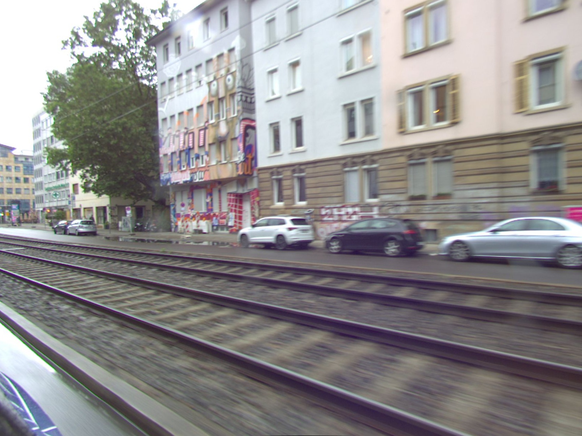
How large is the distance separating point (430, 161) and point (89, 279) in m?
13.6

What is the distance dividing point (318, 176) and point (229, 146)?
33.1 feet

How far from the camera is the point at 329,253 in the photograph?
49.3ft

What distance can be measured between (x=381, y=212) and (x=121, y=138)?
86.6 feet

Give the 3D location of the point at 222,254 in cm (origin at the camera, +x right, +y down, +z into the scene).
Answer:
(-279, 147, 1497)

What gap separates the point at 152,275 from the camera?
972cm

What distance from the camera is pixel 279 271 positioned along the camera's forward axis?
380 inches

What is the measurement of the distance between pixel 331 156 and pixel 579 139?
10.6m

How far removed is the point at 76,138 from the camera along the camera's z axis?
3222 cm

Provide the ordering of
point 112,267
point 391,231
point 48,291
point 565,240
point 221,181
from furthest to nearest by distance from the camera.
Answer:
point 221,181 > point 391,231 > point 112,267 > point 565,240 > point 48,291

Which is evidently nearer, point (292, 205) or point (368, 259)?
point (368, 259)

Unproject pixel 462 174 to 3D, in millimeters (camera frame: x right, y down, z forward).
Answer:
(7215, -1769, 14881)

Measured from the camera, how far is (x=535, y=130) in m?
13.1

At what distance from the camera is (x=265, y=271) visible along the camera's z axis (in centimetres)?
971

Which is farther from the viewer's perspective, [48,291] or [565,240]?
[565,240]

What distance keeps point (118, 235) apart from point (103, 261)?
85.1 feet

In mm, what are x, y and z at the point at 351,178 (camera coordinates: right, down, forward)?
(3216, -2004, 18994)

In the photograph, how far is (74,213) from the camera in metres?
54.7

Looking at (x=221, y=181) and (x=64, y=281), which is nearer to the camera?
(x=64, y=281)

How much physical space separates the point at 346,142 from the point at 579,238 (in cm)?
1140

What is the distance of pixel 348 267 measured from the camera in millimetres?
9187

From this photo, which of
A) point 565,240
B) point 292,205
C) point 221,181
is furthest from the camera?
point 221,181

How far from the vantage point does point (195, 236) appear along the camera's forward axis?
30.0 metres
